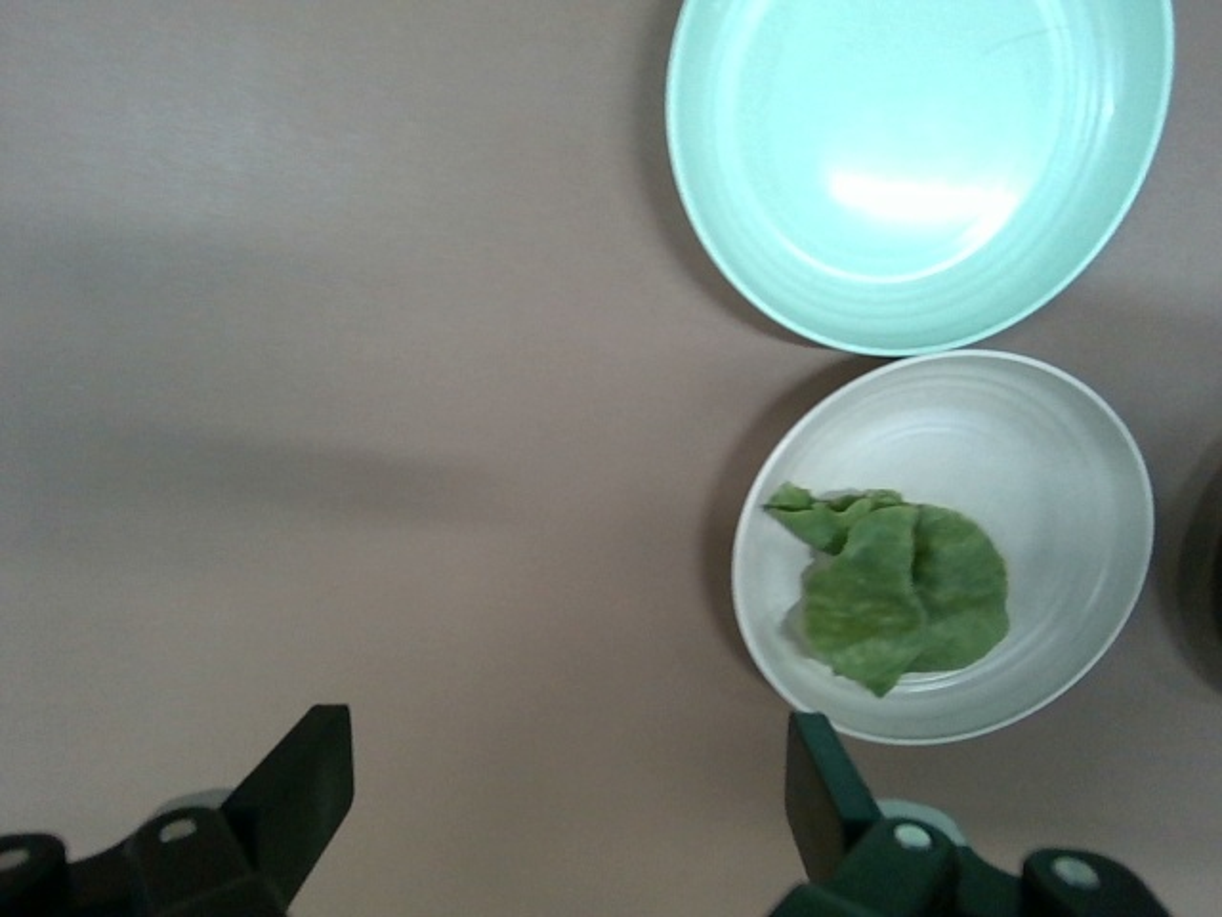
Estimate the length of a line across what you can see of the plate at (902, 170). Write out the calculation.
Physical span ≈ 19.0 cm
Edges: (676, 177), (1142, 177)
Span in pixels = 1142 - 676 = 466 px
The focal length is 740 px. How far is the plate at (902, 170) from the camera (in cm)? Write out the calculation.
Depth = focal length * physical span / span in pixels = 740 * 19.0 / 466 = 30.2 cm
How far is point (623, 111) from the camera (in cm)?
31.0
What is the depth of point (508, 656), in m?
0.378
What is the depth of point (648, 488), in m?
0.356
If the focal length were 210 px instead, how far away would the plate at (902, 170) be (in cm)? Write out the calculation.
Depth = focal length * physical span / span in pixels = 210 * 19.0 / 466 = 8.6 cm
